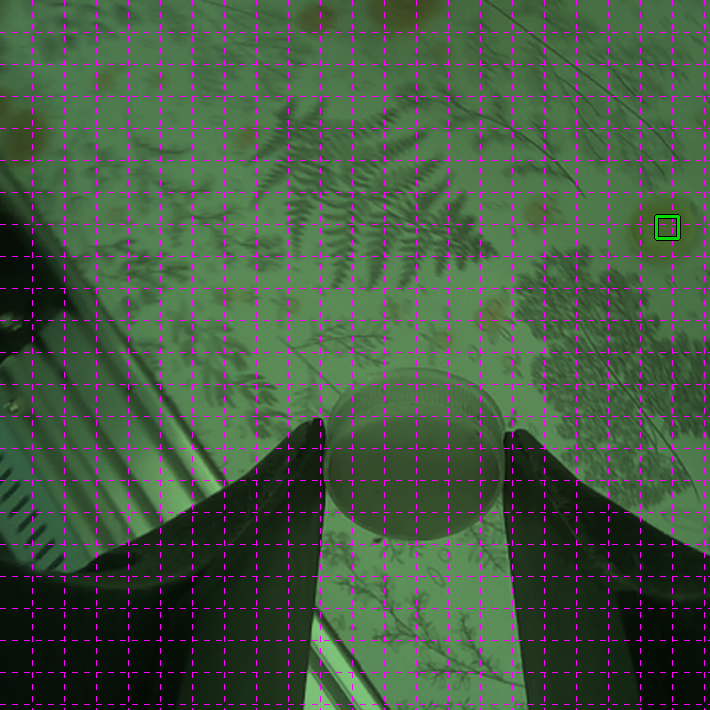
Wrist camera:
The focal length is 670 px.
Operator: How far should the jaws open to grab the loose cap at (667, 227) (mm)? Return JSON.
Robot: {"result_mm": 32}
